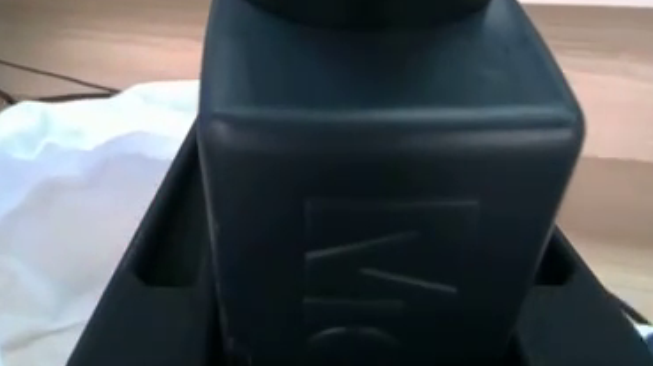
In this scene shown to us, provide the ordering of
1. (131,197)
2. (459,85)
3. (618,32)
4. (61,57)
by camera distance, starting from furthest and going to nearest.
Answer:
(61,57) → (618,32) → (131,197) → (459,85)

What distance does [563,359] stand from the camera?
0.073 meters

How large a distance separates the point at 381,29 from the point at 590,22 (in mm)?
478

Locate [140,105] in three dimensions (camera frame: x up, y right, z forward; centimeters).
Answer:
(5.0, -11.9, 35.9)

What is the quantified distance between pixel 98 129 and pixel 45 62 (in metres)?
0.374

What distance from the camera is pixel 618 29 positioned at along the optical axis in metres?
0.473

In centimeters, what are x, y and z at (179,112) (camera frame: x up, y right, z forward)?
(4.6, -9.6, 36.9)

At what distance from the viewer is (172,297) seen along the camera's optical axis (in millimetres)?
77

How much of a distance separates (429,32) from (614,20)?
47.7cm

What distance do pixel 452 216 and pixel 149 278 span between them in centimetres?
4.5

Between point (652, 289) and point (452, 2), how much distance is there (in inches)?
15.07

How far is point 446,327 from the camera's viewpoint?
7.1cm

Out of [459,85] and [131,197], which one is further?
[131,197]

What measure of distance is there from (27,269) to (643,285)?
38.5 centimetres

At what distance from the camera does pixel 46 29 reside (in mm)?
622

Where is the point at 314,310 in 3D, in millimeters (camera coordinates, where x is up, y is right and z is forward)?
(-14, -2, 68)

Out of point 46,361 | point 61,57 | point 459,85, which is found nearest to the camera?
point 459,85

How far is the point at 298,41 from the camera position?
0.061m

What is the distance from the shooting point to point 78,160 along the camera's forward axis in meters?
0.347

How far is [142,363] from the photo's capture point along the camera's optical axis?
69 mm

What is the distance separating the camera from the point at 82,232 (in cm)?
37.7

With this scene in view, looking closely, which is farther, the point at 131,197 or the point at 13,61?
the point at 13,61

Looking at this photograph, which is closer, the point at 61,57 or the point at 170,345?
the point at 170,345
